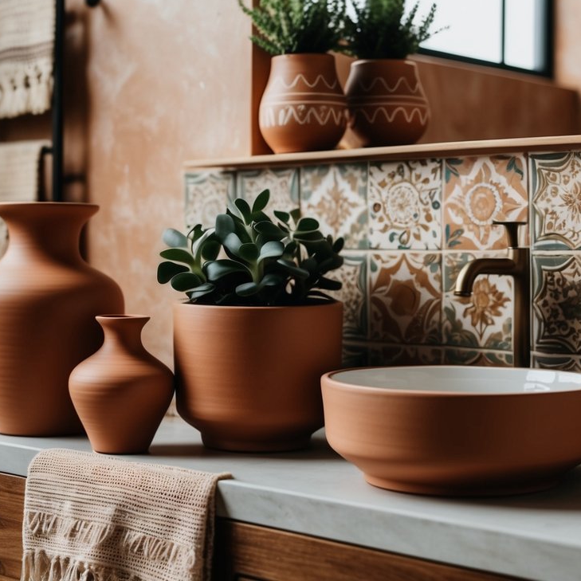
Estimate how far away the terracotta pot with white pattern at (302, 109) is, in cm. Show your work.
Edge pixels: (302, 53), (302, 152)
Actual span ≈ 14.7 cm
Span in pixels = 152 − 53 = 99 px
Focal length ≈ 1010 px
Depth = focal length × actual span / span in pixels = 1010 × 14.7 / 99 = 150.0 cm
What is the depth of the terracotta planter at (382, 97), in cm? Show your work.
Edge pixels: (386, 59), (386, 146)
Actual span ≈ 13.2 cm
Span in pixels = 146 − 59 = 87 px
Depth = focal length × actual span / span in pixels = 1010 × 13.2 / 87 = 153.2 cm
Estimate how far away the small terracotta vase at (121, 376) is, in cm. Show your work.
Edge pixels: (121, 315), (121, 454)
Actual span ≈ 17.3 cm
Span in pixels = 454 − 315 = 139 px
Depth = focal length × actual span / span in pixels = 1010 × 17.3 / 139 = 125.7 cm
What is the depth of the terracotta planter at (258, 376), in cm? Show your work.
Edge pixels: (173, 361), (341, 361)
Actual span ≈ 21.0 cm
Span in pixels = 341 − 173 = 168 px
Depth = focal length × actual span / span in pixels = 1010 × 21.0 / 168 = 126.2 cm
